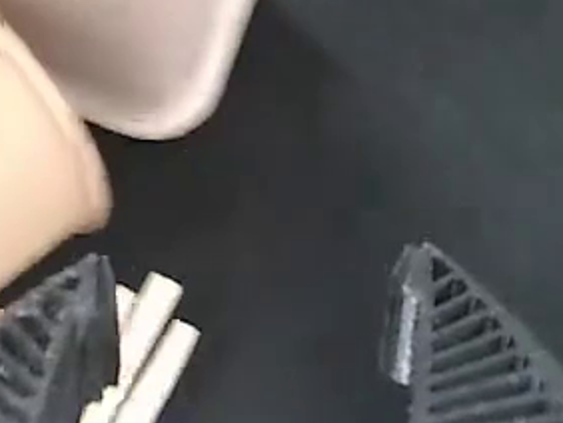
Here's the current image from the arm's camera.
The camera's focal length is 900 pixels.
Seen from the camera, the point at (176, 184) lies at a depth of 21.8 cm.
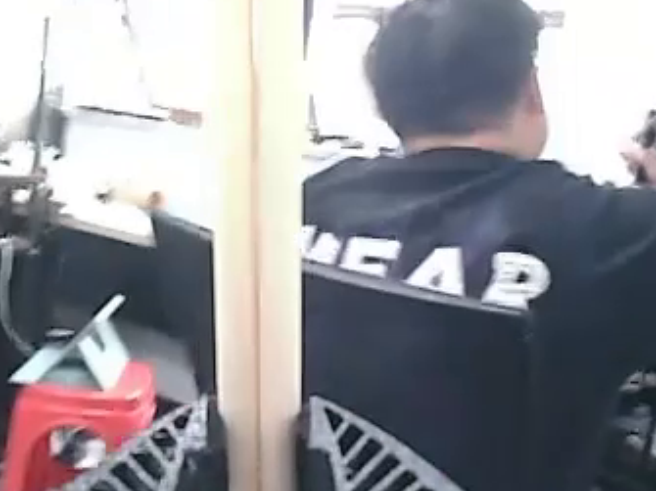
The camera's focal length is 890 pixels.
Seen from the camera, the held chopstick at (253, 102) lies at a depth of 11.5 cm.
